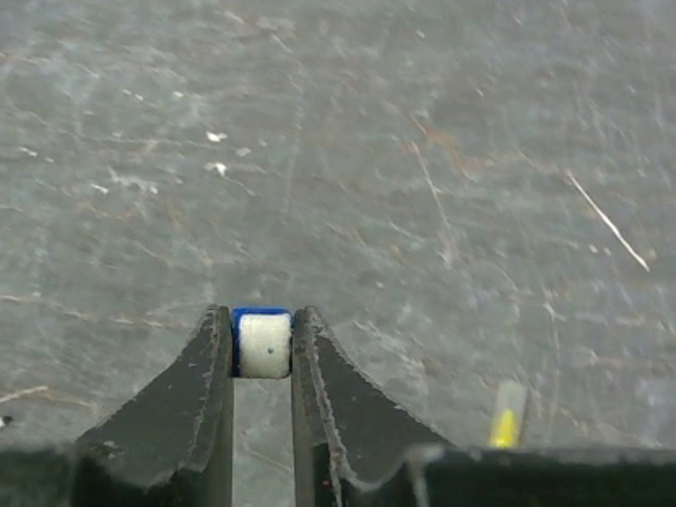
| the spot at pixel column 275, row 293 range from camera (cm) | 37.6 |
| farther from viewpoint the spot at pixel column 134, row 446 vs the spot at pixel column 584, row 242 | spot at pixel column 584, row 242 |
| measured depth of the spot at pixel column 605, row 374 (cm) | 35.1 |
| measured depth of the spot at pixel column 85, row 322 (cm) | 37.0 |
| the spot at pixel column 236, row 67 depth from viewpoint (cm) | 46.0 |
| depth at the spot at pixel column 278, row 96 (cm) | 44.7 |
